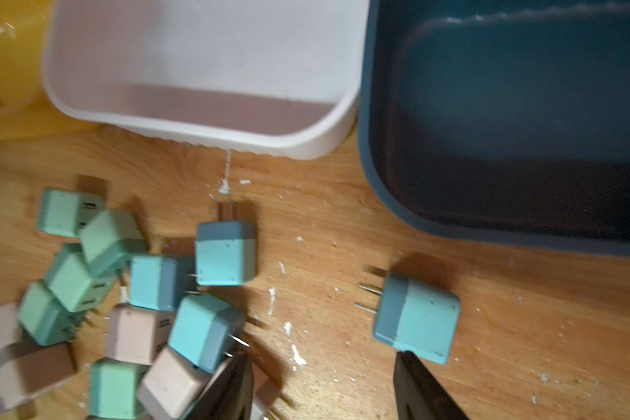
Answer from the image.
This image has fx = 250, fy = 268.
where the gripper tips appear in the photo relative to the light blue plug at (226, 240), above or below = below
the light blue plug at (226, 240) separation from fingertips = 13 cm
